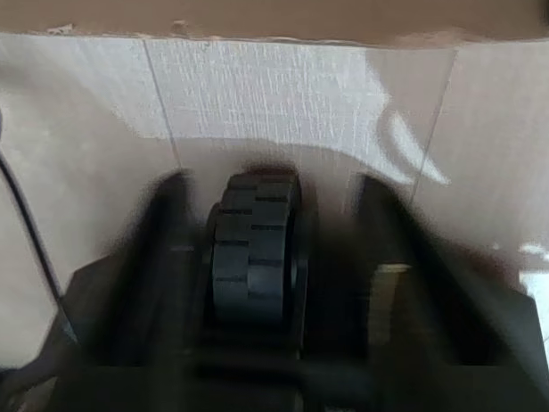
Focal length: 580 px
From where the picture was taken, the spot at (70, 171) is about 506 mm away.
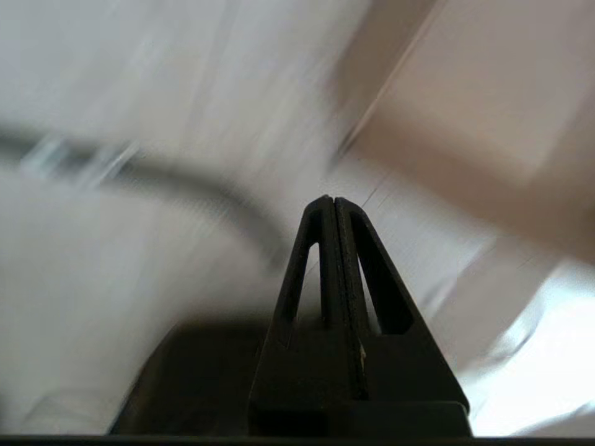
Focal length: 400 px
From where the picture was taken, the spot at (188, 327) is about 619 mm away.
